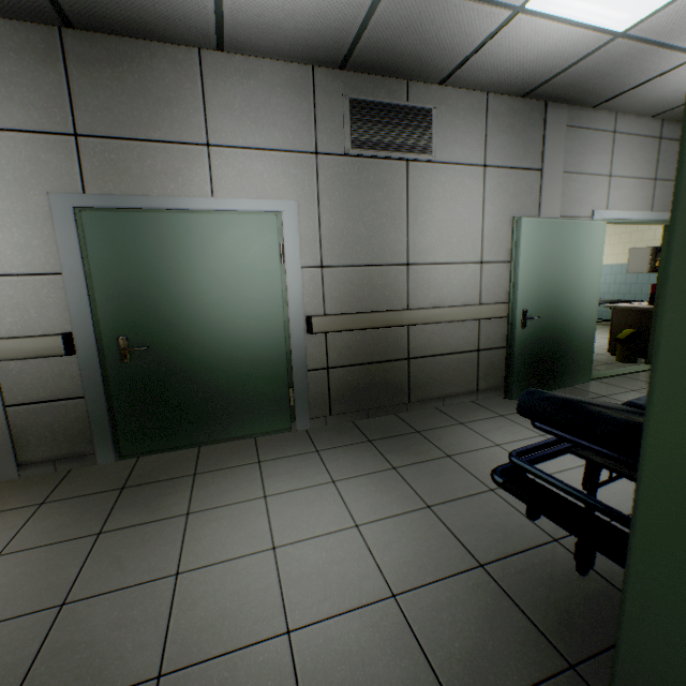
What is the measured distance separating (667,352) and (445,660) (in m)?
1.56

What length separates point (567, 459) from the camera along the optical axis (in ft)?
9.00

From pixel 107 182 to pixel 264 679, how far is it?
3.24 meters

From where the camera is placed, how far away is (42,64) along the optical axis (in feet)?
7.97

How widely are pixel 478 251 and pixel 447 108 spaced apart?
4.74 ft

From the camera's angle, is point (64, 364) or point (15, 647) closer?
point (15, 647)

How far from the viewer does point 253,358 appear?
3209 millimetres

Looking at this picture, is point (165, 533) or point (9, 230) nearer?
point (165, 533)

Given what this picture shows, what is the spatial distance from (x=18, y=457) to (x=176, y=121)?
2976 millimetres

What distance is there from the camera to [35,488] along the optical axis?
103 inches

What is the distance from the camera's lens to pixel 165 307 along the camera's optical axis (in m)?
2.91

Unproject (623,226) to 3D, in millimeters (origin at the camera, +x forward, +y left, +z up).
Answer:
(8508, -6952, 2885)

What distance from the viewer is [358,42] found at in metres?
2.69

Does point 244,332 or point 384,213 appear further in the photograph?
point 384,213

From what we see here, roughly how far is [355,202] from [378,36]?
1200 mm

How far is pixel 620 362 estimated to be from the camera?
5.49m

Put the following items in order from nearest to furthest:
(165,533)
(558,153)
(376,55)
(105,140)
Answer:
(165,533), (105,140), (376,55), (558,153)

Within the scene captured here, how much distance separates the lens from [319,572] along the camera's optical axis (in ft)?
5.80

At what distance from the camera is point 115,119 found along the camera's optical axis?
8.55 ft

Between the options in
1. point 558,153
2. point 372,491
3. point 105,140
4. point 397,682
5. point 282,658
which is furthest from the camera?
point 558,153

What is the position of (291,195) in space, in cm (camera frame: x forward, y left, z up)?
(309, 47, 133)

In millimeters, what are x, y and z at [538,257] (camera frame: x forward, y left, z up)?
(3793, -2163, 942)

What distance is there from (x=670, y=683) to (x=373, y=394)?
3.27m
